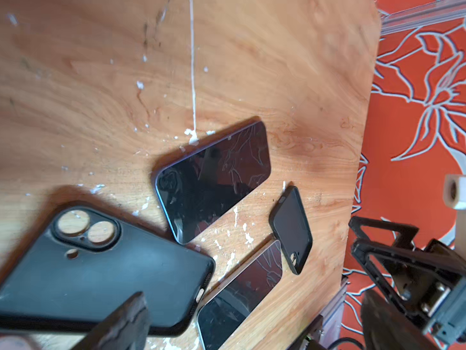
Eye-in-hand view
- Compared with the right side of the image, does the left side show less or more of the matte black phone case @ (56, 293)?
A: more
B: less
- A
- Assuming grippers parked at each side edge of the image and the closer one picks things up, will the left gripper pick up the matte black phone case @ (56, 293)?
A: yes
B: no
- A
